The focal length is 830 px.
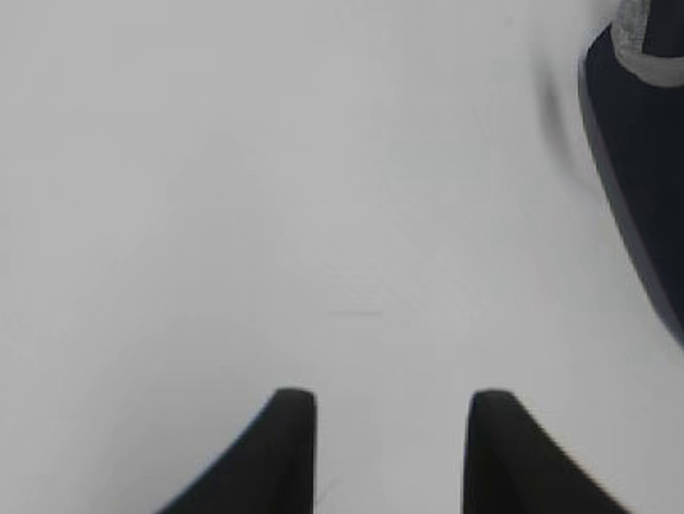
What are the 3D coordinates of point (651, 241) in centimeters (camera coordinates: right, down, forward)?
(16.4, -0.8, 43.3)

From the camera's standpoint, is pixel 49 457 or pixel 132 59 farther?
pixel 132 59

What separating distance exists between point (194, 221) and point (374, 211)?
9.8cm

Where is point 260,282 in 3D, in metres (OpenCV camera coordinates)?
(-0.042, 0.013, 0.429)

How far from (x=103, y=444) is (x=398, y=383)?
13.6 cm

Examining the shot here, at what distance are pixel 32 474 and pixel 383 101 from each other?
0.933 feet

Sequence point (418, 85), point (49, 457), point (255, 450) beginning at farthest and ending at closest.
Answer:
point (418, 85) → point (49, 457) → point (255, 450)

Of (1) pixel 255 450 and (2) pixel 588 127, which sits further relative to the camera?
(2) pixel 588 127

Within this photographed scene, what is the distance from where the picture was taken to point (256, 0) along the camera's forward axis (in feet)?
1.85

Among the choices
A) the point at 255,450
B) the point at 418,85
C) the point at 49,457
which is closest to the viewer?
the point at 255,450

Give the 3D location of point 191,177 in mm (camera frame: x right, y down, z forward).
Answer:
(-85, -45, 471)

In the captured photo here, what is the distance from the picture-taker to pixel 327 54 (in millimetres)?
534

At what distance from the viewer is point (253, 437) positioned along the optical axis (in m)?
0.10

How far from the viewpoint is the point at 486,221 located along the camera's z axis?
45.3 cm

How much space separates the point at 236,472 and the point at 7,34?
0.52 metres

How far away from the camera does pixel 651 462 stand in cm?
37.0

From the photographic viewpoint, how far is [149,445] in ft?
1.23

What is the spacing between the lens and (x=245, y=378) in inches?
15.58

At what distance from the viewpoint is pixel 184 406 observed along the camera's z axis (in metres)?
0.39

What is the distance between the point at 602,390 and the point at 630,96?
16.8 centimetres

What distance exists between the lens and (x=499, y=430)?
10.2 centimetres

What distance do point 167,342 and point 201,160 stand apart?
12.0cm

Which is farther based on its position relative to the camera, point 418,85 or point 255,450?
point 418,85
